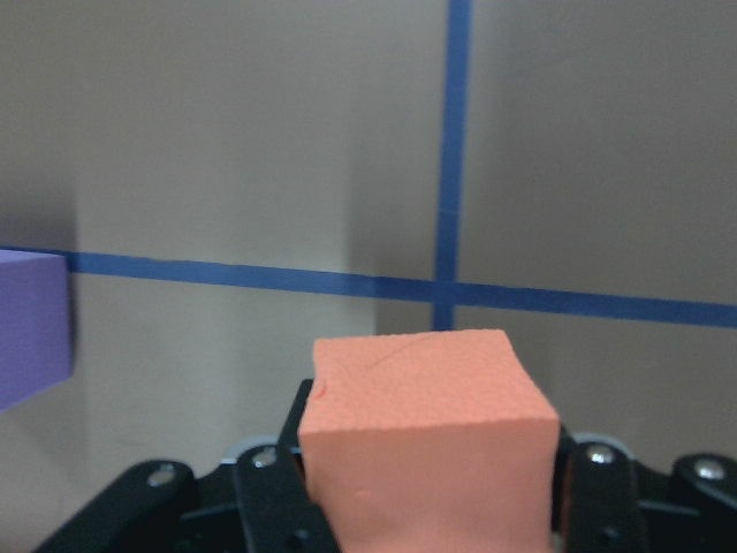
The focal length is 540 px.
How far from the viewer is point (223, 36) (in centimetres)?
22.8

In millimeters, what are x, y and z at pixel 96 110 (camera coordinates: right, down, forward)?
(-123, -72, 235)

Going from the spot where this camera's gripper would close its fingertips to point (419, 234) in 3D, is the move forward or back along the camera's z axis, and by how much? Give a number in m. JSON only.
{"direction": "forward", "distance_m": 0.071}

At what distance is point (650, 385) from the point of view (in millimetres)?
232

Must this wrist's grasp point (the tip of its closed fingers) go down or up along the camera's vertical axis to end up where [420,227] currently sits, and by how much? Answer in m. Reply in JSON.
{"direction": "up", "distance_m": 0.059}

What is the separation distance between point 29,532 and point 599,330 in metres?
0.28

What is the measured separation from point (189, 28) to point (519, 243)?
6.61 inches

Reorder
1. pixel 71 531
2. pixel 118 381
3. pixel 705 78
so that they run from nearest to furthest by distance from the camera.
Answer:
pixel 71 531
pixel 705 78
pixel 118 381

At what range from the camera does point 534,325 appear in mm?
232

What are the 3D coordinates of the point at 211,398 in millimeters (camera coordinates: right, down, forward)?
(-75, 56, 243)

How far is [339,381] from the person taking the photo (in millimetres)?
133

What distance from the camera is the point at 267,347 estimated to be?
0.786 feet

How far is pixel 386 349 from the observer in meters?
0.15

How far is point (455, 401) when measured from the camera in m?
0.12

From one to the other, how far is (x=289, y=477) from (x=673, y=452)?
20.1cm

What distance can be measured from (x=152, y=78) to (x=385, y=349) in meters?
0.17

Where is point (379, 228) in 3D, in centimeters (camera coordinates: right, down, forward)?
(0.1, -2.0, 23.1)

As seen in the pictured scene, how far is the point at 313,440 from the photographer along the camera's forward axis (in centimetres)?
11.2

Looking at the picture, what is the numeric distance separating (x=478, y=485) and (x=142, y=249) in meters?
0.18

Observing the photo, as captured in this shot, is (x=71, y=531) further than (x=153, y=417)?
No

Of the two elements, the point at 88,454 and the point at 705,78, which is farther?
the point at 88,454

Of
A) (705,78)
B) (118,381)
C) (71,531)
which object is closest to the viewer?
(71,531)

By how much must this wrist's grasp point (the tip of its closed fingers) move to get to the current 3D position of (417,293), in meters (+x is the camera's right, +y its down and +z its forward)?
(0.006, -0.031, 0.074)

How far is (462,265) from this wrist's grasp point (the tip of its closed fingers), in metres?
0.09

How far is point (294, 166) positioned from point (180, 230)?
0.06m

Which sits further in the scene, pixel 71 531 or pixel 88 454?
pixel 88 454

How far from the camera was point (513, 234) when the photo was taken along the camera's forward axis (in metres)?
0.23
